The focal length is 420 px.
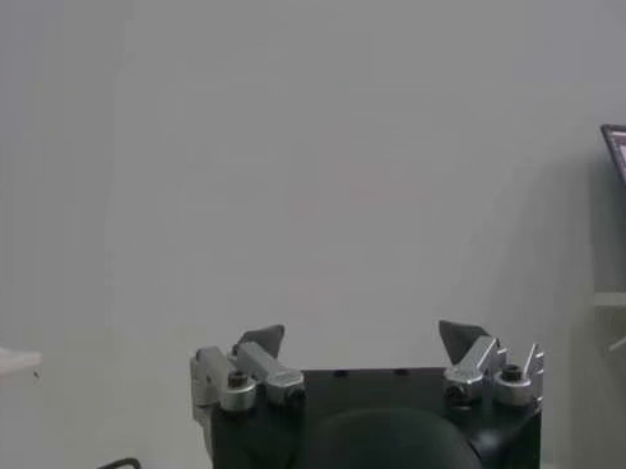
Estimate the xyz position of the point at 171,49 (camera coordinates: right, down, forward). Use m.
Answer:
(-0.195, -0.257, 0.605)

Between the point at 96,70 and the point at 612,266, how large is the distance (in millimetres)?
826

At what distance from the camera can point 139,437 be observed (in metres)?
0.53

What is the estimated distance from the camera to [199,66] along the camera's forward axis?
0.61 metres

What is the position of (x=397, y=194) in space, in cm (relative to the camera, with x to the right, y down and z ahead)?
(12.5, -5.9, 61.4)

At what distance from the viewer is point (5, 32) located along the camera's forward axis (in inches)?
23.31

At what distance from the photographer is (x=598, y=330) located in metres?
0.62

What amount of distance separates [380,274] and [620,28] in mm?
634

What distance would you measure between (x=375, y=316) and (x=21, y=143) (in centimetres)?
51.6

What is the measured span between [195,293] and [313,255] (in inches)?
6.38

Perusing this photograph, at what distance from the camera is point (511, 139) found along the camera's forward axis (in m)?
0.65

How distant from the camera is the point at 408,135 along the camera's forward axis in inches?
24.76

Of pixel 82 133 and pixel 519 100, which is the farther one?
pixel 519 100

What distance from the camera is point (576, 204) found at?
64.8 cm

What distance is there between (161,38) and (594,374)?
812mm

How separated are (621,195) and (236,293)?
644 millimetres

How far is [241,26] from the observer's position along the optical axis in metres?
0.62

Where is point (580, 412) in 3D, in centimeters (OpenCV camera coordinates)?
(40.8, 27.2, 59.6)

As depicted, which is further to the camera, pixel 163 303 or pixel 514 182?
pixel 514 182

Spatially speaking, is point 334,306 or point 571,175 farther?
point 571,175

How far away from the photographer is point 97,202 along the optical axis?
0.57m
